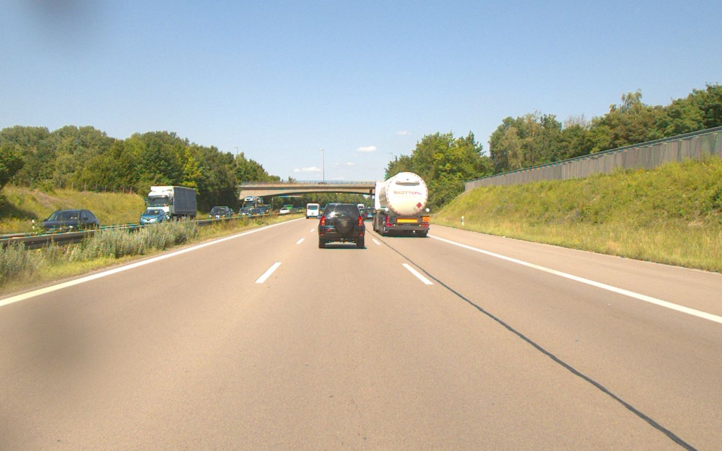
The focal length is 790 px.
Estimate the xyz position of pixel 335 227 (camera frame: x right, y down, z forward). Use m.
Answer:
(-0.94, 0.07, 28.49)

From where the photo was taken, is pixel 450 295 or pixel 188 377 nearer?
pixel 188 377

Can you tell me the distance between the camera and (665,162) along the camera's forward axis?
45.0 m

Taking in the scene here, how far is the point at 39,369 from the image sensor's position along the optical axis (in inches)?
291

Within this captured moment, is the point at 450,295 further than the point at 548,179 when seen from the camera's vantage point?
No

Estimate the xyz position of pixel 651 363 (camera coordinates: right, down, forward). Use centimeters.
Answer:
(293, 133, 809)

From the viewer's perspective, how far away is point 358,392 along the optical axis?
21.7ft

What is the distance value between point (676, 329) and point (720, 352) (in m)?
1.58

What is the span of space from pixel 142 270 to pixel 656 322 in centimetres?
1249

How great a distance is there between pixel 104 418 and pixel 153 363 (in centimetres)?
204

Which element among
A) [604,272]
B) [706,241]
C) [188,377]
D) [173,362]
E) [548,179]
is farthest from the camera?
[548,179]

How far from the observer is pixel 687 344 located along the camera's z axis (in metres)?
9.34

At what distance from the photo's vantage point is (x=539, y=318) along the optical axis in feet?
36.9

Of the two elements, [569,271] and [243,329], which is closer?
[243,329]

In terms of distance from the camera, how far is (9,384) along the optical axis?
22.3 feet

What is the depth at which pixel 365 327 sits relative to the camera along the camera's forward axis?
10.2 metres

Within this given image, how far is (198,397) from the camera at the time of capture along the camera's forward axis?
644 centimetres

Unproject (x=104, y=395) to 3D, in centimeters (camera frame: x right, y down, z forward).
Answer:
(-210, 132, 649)

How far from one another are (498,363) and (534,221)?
4713 cm

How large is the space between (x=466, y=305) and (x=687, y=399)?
6.32 m

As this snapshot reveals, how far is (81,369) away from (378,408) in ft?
9.84

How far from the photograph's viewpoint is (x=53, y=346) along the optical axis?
28.4ft

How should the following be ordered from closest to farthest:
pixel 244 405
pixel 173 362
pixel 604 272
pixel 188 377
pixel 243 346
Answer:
pixel 244 405
pixel 188 377
pixel 173 362
pixel 243 346
pixel 604 272
